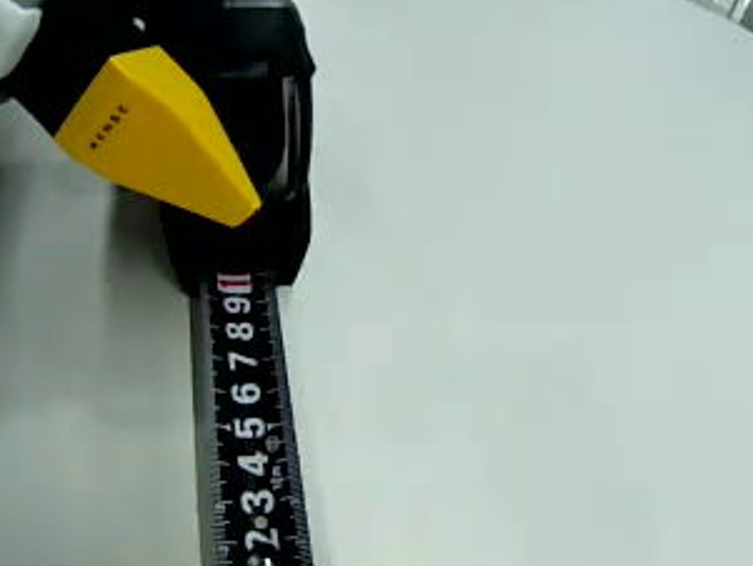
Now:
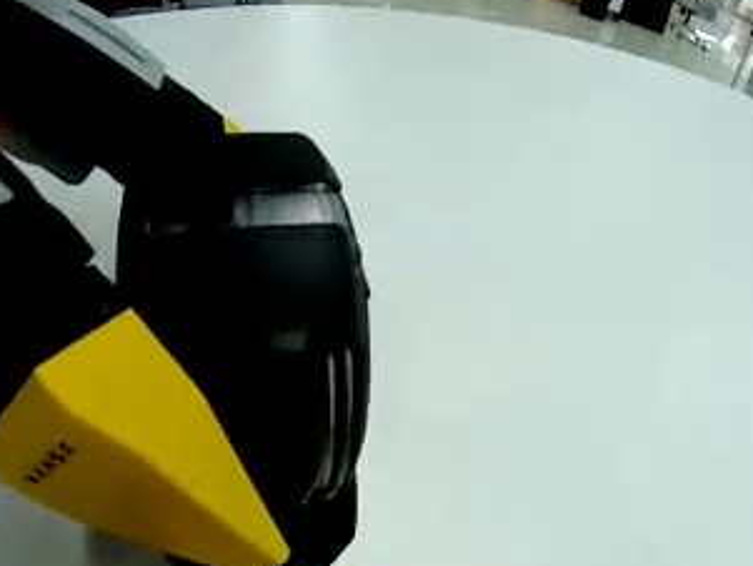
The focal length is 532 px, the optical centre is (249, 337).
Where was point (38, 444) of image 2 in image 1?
[103, 112]
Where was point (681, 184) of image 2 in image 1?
[622, 65]
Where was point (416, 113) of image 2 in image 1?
[375, 0]
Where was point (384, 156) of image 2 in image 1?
[344, 28]
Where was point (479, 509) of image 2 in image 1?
[421, 261]
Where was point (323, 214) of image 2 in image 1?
[279, 3]
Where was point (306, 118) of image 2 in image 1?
hidden
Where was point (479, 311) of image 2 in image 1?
[420, 132]
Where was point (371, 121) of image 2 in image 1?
[334, 5]
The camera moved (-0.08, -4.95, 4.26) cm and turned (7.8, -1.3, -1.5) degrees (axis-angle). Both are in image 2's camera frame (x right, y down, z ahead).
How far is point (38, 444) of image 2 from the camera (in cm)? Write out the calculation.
In image 1: (103, 112)
Lens distortion: too large to triangulate
Depth by eye ≈ 6.6 cm
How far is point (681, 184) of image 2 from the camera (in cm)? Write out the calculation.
In image 1: (622, 65)
Lens distortion: too large to triangulate
Depth by eye ≈ 24.6 cm
